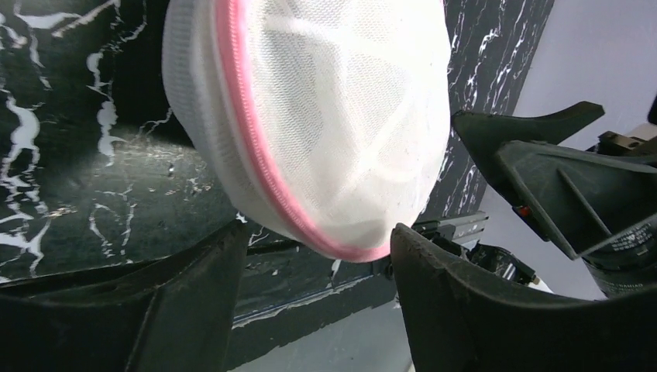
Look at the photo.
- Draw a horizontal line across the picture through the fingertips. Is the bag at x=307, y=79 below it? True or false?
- false
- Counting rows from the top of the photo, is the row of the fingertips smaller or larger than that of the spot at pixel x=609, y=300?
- smaller
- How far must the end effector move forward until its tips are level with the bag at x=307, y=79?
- approximately 0.7 inches
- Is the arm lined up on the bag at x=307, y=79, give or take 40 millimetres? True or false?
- false
